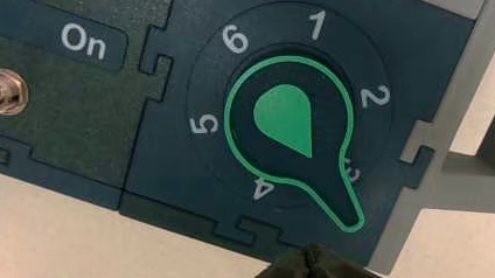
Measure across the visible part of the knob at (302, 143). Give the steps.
Physical size ≈ 3.9 cm
Edge pixels: (231, 151), (350, 139)
Apparent size = √((350 - 231)² + (151 - 139)²) = 120 px
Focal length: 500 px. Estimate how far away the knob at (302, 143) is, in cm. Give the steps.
Distance from the camera = focal length · physical size / apparent size = 500 · 3.9 / 120 = 16.2 cm
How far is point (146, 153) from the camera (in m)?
0.187
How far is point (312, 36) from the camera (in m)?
0.172
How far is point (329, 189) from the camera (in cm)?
16.9
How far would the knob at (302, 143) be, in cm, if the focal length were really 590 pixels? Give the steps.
Distance from the camera = focal length · physical size / apparent size = 590 · 3.9 / 120 = 19.2 cm
